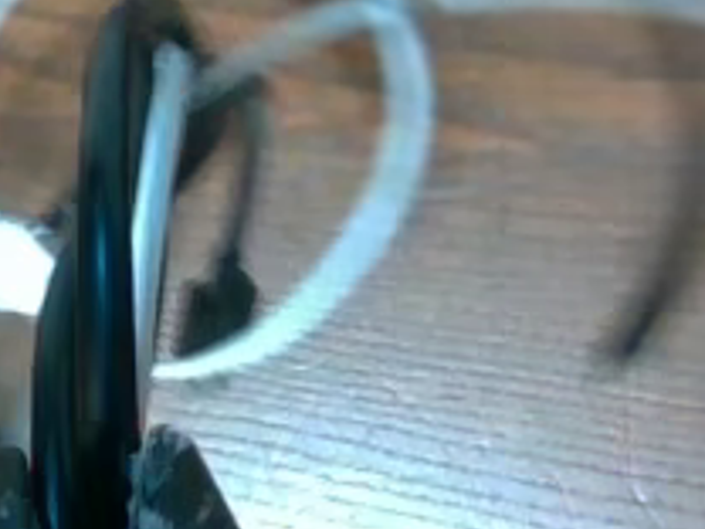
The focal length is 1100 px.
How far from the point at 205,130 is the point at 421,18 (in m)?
0.068

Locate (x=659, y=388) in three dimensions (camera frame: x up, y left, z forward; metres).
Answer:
(-0.029, -0.070, 0.295)

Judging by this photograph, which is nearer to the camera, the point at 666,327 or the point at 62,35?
the point at 666,327

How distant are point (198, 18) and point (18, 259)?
95mm

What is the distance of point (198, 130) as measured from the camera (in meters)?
0.320

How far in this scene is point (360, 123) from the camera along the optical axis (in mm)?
308

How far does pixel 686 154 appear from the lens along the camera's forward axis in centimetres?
29.0

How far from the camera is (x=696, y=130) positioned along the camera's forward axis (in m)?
0.289

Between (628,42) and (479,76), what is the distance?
3.5 cm

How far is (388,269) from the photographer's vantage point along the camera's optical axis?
0.309m

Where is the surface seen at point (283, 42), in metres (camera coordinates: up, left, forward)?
(0.062, 0.019, 0.312)

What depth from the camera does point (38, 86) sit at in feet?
1.089

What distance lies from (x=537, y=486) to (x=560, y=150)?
85 mm

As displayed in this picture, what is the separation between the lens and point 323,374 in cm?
31.6

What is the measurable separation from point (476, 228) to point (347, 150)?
1.55 inches

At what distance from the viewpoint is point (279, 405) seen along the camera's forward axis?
1.049 feet

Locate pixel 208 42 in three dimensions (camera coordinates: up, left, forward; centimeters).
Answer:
(6.4, 4.1, 31.7)

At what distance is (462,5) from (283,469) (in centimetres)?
13.6

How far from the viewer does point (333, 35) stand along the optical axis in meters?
0.308
